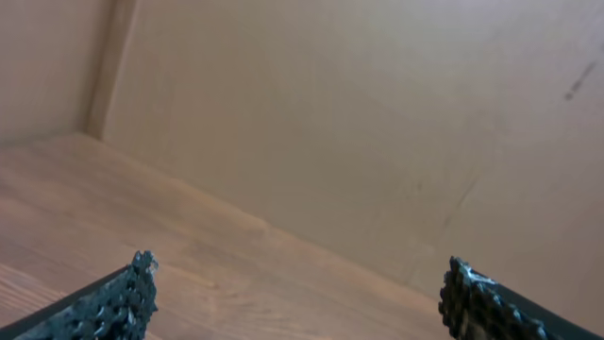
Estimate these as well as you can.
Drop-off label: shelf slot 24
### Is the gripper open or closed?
The gripper is open.

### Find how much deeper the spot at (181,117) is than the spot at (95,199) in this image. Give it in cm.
14.8

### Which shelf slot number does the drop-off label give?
The label gives shelf slot 24.

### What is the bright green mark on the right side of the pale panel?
The mark is dark, not green.

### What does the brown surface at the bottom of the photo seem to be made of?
Wood or a wood-look material.

